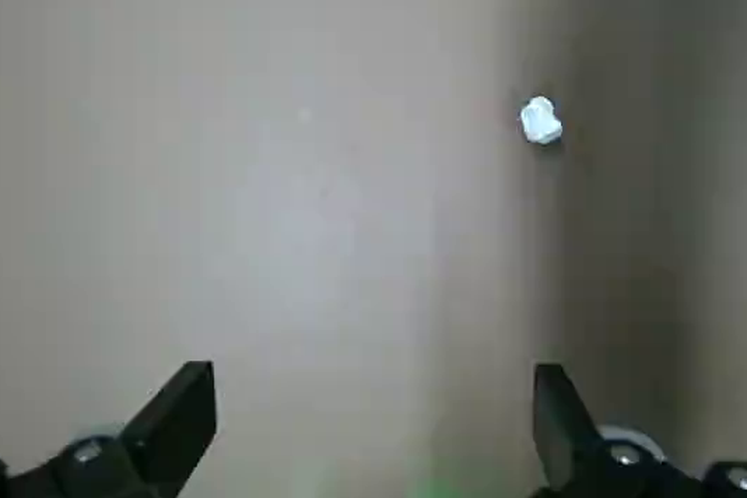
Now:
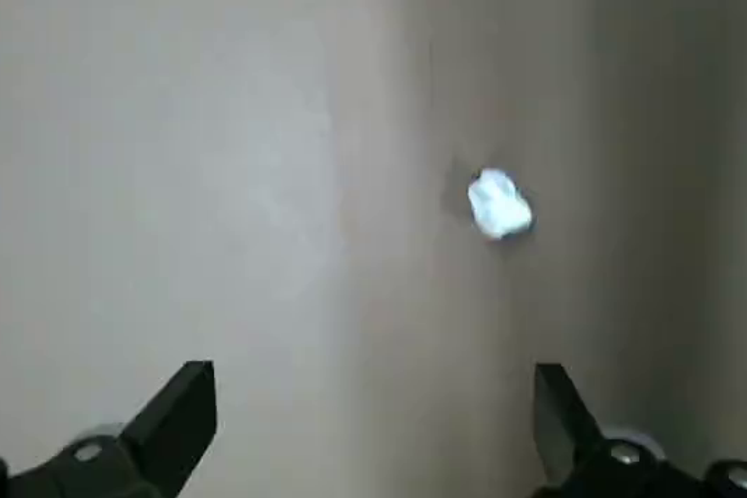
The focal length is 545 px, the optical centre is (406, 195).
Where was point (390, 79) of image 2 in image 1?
[477, 34]
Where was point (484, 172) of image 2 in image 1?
[533, 100]
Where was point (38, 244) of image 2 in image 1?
[233, 127]
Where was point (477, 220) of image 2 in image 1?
[524, 128]
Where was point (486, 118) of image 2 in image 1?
[536, 64]
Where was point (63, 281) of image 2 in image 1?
[244, 156]
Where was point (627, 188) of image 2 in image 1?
[627, 119]
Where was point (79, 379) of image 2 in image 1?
[240, 229]
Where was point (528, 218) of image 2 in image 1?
[560, 132]
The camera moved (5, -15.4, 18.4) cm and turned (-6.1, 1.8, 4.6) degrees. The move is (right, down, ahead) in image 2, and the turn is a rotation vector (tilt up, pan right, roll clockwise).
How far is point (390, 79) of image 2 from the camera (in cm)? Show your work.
Match in image 1: (477, 34)
Lens distortion: small
Corrected for the turn = (477, 34) rotated by (6.1, -1.8, -4.6) degrees = (446, -35)
Parallax in y = -35 - 79 = -114 px
Pixels from centre = -35 - 195 = -230 px
Depth = (focal length * move down - pixels from centre * move ahead) / parallax = (545 * (-15.4) - (-230) * 18.4) / (-114) = (-8393 - (-4232)) / (-114) = -4161 / (-114) = 36.5 cm
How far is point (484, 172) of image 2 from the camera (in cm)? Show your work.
Match in image 1: (533, 100)
Lens distortion: small
Corrected for the turn = (533, 100) rotated by (6.1, -1.8, -4.6) degrees = (508, 30)
Parallax in y = 30 - 172 = -142 px
Pixels from centre = 30 - 195 = -165 px
Depth = (focal length * move down - pixels from centre * move ahead) / parallax = (545 * (-15.4) - (-165) * 18.4) / (-142) = (-8393 - (-3036)) / (-142) = -5357 / (-142) = 37.7 cm
